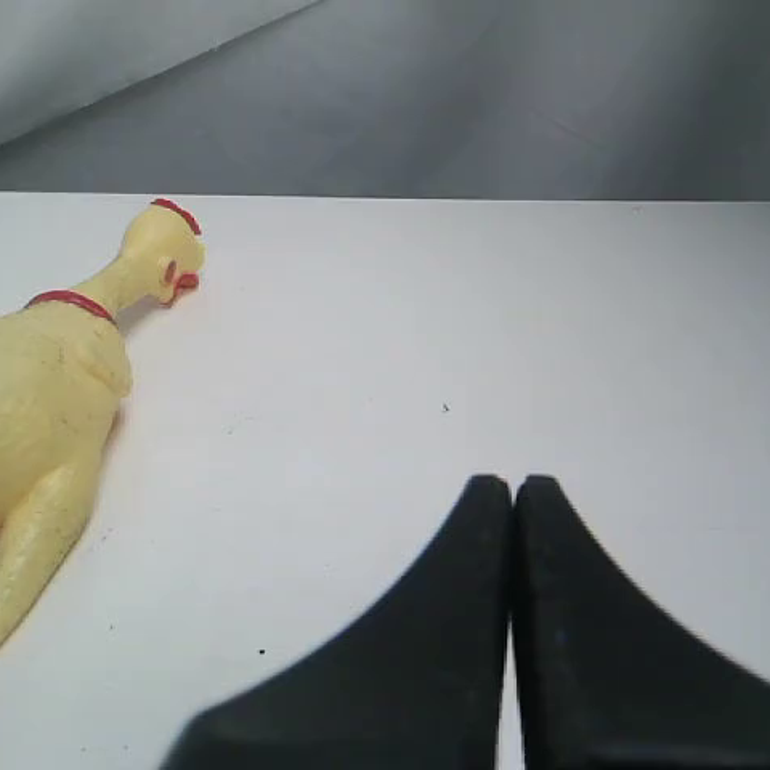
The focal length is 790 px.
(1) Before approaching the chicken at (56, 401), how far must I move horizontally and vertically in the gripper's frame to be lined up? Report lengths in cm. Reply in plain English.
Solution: To center the chicken at (56, 401) on the tool axis, the gripper moves 19.5 cm left and 7.0 cm down.
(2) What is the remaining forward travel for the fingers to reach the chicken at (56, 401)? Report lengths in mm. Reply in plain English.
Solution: Counting only the direction the gripper points, the chicken at (56, 401) is ahead of the jaw tips by 224 mm.
